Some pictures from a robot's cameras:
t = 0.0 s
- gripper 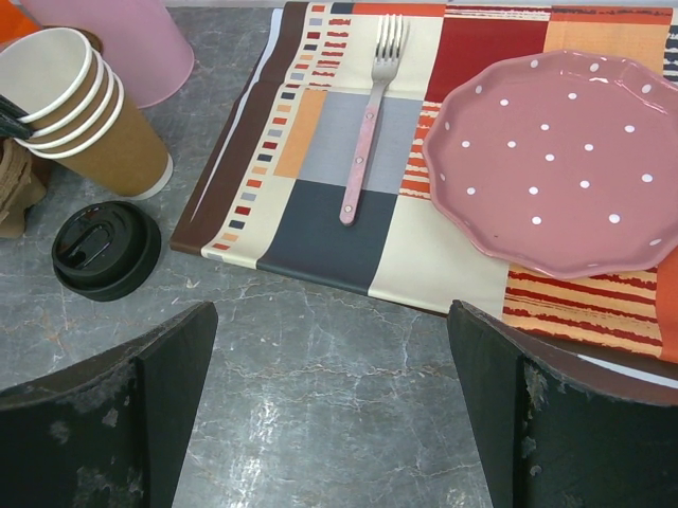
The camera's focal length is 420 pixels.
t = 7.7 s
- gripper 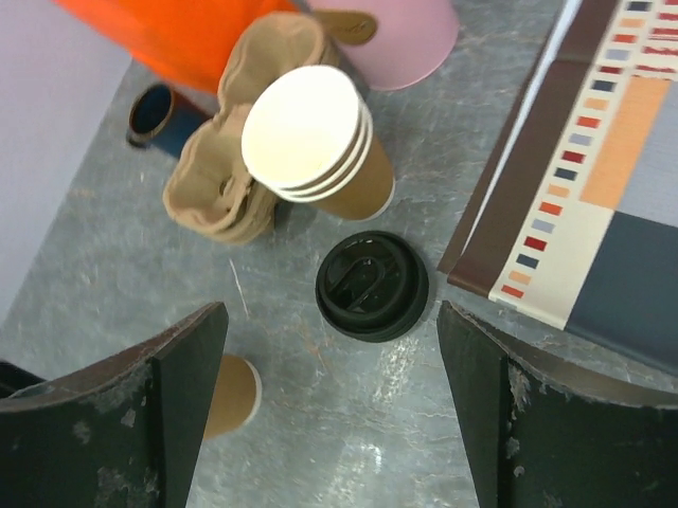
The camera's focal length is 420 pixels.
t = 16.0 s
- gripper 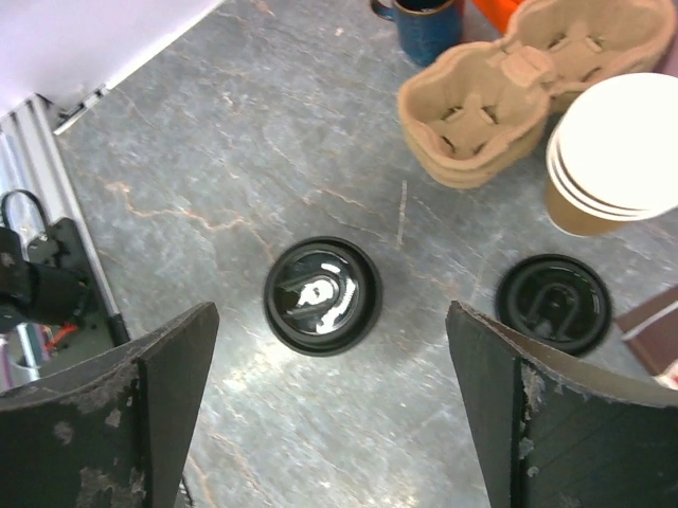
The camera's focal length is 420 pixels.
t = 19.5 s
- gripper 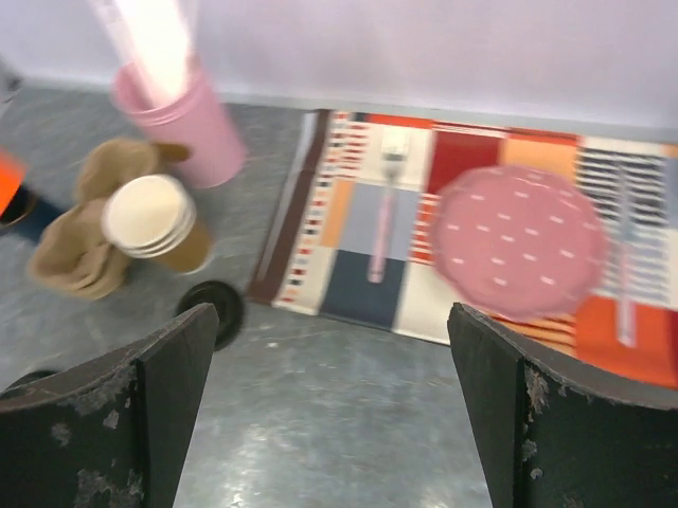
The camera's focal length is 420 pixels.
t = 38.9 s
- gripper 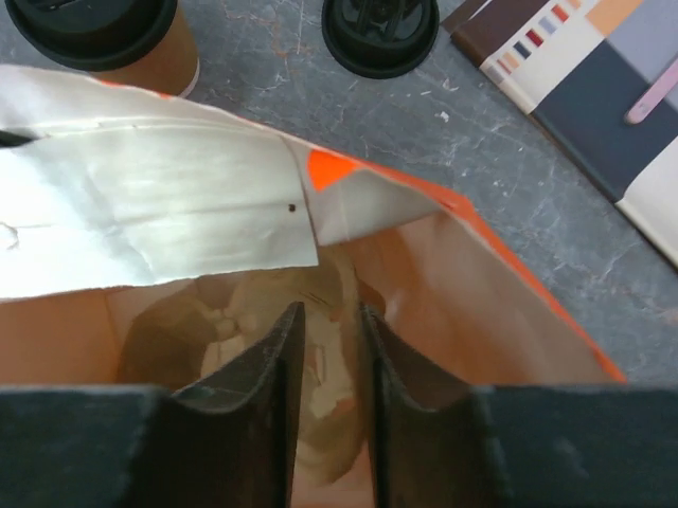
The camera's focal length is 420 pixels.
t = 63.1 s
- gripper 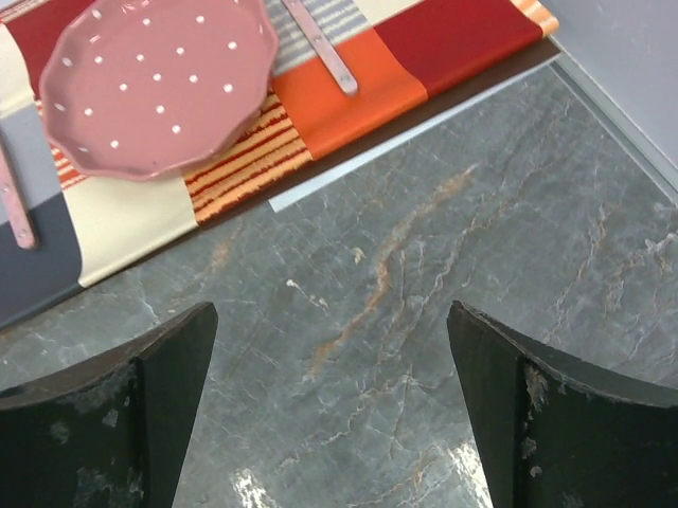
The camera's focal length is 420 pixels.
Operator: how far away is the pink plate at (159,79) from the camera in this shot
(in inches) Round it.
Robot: 13 inches
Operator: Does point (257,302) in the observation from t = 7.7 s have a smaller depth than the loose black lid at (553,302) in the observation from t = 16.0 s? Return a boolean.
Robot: false
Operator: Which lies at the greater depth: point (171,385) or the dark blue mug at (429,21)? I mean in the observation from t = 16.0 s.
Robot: the dark blue mug at (429,21)
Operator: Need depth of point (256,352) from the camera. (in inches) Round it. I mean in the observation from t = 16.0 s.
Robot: 16 inches
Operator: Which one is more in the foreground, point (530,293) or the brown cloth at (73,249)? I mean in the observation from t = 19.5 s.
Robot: point (530,293)
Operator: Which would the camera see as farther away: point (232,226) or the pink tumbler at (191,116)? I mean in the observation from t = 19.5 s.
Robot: point (232,226)
